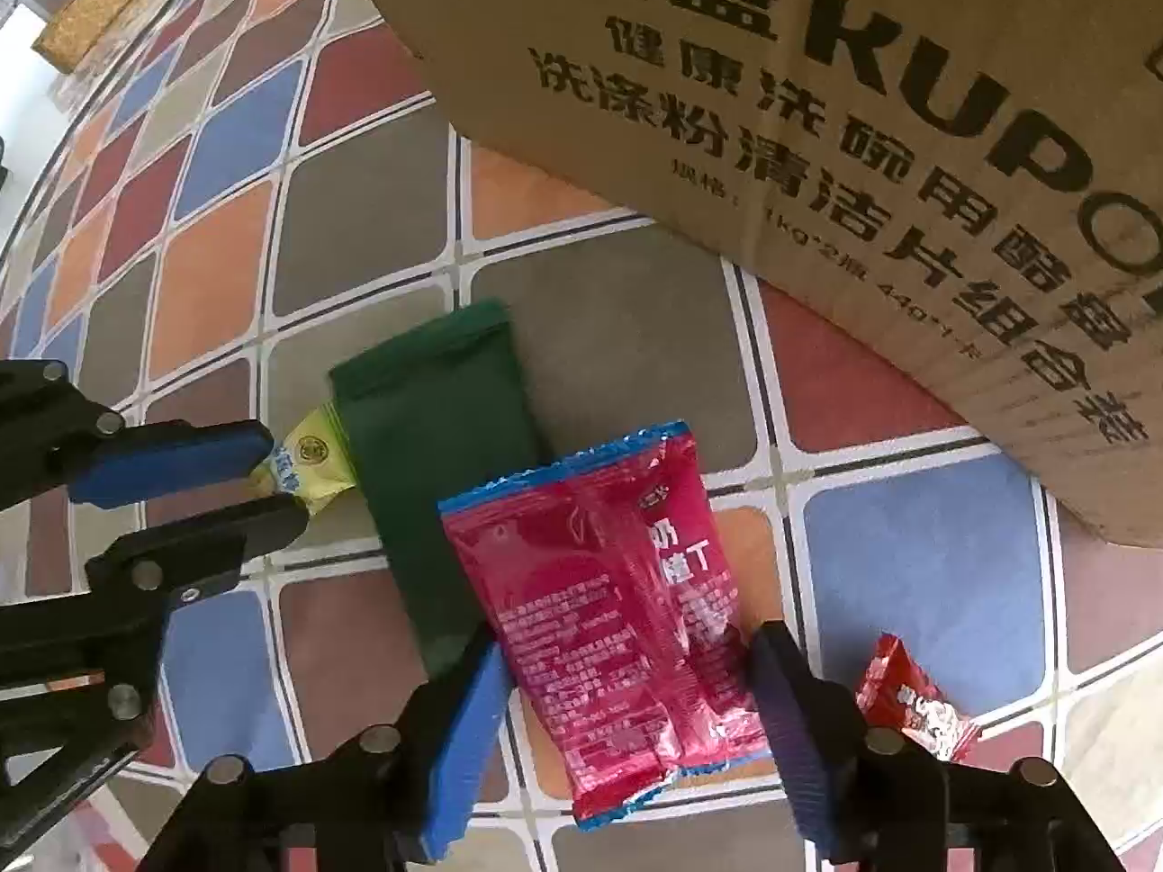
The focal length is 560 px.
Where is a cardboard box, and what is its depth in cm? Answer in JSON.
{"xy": [1025, 126], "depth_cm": 3.7}
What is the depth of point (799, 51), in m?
0.05
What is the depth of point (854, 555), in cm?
12.5
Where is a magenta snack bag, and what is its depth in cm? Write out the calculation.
Pixel: (600, 577)
Endpoints: (510, 667), (733, 580)
Apparent span = √((733 − 510)² + (667 − 580)²) = 239 px
True span ≈ 5.0 cm
Depth = focal length × true span ÷ apparent span = 560 × 5.0 ÷ 239 = 11.7 cm
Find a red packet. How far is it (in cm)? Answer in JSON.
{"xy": [895, 695], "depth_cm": 10.9}
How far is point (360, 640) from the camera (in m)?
0.14
